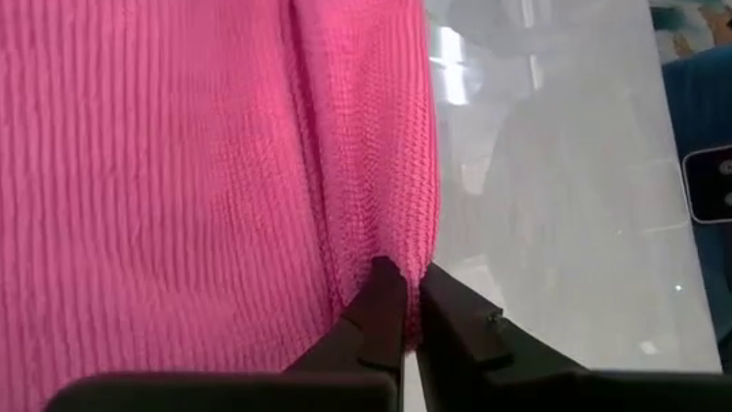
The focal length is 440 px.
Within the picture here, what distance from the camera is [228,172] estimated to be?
0.355 feet

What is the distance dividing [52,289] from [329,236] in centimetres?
5.9

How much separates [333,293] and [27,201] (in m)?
0.067

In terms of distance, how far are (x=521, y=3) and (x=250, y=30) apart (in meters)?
0.130

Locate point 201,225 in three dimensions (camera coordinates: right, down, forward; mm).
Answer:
(-39, 5, 103)

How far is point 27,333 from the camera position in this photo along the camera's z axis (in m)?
0.082

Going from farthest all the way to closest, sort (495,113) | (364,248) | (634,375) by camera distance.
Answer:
(495,113) > (364,248) > (634,375)

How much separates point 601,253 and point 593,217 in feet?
0.053

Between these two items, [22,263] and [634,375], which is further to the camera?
[22,263]

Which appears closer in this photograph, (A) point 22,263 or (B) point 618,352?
(A) point 22,263

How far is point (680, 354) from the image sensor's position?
0.223 m

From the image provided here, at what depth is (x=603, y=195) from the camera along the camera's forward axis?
0.676 feet

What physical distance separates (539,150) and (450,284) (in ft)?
0.373

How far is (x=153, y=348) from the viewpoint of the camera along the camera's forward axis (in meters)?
0.093

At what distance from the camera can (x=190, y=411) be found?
0.114 feet

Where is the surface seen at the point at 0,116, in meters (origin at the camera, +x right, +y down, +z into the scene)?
(-0.069, -0.017, 0.083)

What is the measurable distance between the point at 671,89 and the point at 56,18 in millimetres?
324

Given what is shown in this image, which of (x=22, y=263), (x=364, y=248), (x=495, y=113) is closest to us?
(x=22, y=263)

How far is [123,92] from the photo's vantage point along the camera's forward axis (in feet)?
0.310

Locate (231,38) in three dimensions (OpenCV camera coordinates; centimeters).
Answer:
(-3.5, -4.3, 11.5)

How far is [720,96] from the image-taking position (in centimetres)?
26.7

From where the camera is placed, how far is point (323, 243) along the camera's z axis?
0.113 m
